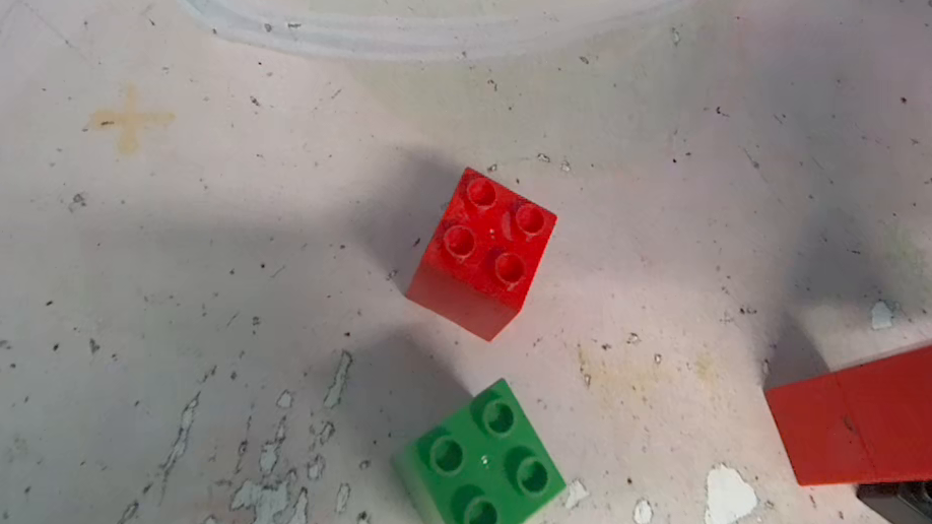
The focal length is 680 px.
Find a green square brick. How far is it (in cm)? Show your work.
Pixel: (480, 469)
Edges: (425, 515), (537, 435)
Apparent span = √((537 - 425)² + (515 - 435)²) = 138 px
Physical span ≈ 3.4 cm
Distance = focal length × physical span / apparent span = 680 × 3.4 / 138 = 16.8 cm
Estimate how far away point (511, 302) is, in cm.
19.7
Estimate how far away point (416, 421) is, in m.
0.22
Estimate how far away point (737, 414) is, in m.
0.24
